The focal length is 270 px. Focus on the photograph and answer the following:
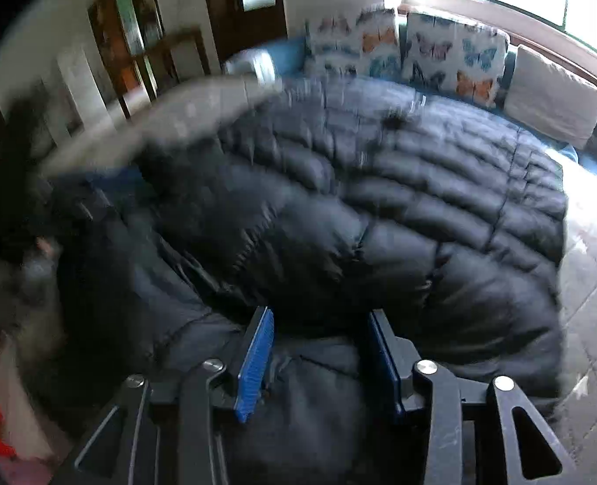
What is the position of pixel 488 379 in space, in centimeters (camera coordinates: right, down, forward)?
(8.3, 6.1, 8.5)

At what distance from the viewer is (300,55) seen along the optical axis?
117.1 centimetres

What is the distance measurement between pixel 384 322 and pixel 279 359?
1.95 inches

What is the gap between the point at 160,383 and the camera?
7.1 centimetres

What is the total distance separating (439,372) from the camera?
6.8cm

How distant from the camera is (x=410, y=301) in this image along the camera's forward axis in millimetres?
120

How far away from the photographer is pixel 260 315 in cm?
10.9

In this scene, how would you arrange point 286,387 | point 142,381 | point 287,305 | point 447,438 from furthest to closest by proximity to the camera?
1. point 287,305
2. point 286,387
3. point 142,381
4. point 447,438

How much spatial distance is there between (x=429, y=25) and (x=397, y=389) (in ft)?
4.680

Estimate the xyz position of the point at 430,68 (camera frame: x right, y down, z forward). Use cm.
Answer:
(60.4, -82.0, 95.7)

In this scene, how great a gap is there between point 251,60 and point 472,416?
1260 millimetres

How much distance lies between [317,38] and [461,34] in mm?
733

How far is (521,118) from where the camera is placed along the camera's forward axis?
825 millimetres

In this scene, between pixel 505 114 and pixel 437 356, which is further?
pixel 505 114

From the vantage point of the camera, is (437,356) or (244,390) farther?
(437,356)

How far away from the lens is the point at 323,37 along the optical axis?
3.602 ft

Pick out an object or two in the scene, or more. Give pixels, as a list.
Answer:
- coat [383,204]

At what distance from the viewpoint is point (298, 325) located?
0.138m
